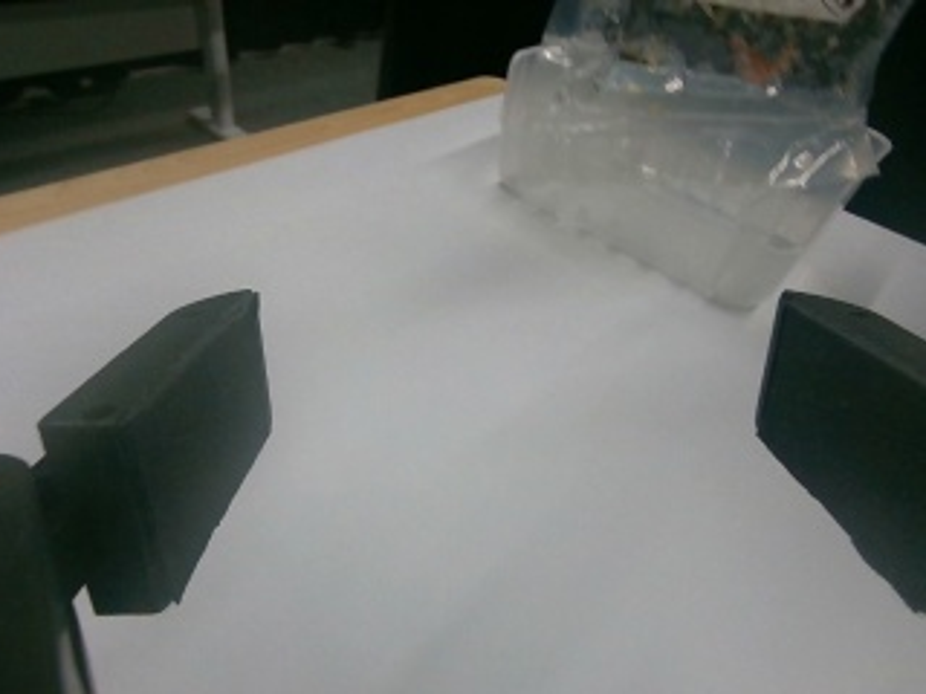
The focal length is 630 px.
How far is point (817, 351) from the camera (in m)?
0.09
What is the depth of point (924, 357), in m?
0.08
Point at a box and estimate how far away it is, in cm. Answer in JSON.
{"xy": [672, 203], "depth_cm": 39.2}
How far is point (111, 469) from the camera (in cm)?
6.5
